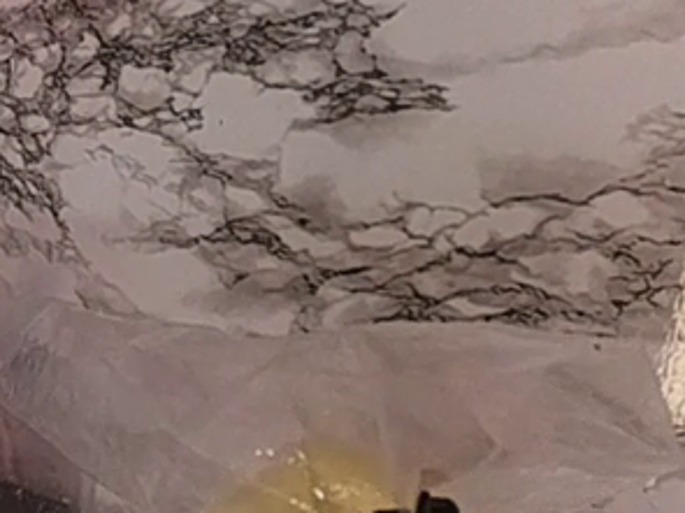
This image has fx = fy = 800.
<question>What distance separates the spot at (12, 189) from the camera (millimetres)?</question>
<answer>It's about 414 mm away.</answer>
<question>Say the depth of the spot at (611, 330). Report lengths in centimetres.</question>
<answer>The camera is 27.3 cm from the spot at (611, 330).</answer>
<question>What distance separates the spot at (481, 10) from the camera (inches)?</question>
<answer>12.9 in.</answer>
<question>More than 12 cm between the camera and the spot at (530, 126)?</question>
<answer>Yes.</answer>
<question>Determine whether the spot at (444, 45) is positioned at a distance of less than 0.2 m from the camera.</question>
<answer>No.</answer>
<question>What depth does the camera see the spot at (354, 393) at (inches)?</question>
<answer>11.9 in.</answer>
